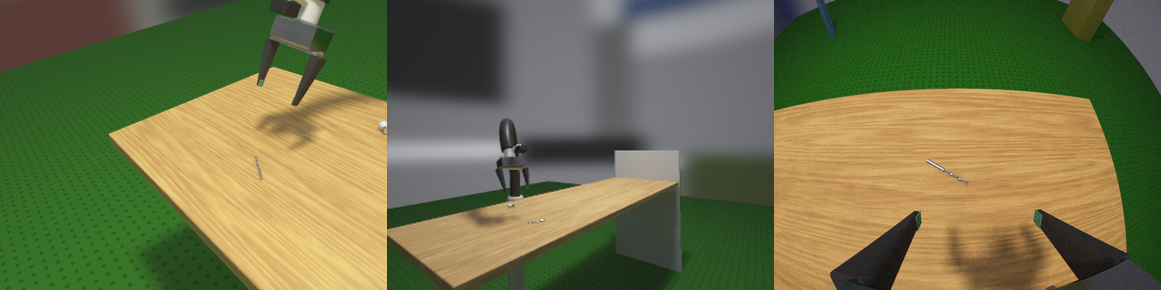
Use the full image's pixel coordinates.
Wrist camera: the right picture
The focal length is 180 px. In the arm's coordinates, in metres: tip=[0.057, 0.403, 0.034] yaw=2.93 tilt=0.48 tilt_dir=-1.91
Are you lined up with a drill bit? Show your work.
Drill bit: pixel (944, 170)
Spot straight below the gripper: (966, 219)
Gap right in the image: about -0.036 m
Gap up in the image: about 0.076 m
Image right, in the arm's axes = (cos(yaw), sin(yaw)) = (cos(2.93), sin(2.93)) = (-0.978, 0.210)
Image up, in the arm's axes = (-sin(yaw), cos(yaw)) = (-0.210, -0.978)
Move = gap right * image right + gap up * image up = -0.036 * (-0.978, 0.210) + 0.076 * (-0.210, -0.978) = (0.019, -0.082) m
Goal = tip + move = (0.057, 0.403) + (0.019, -0.082) = (0.076, 0.321) m
Distance to move = sqrt(0.019^2 + (-0.082)^2) = 0.084 m
Lined up (within 0.02 m)? 0.084 >= 0.02, so no
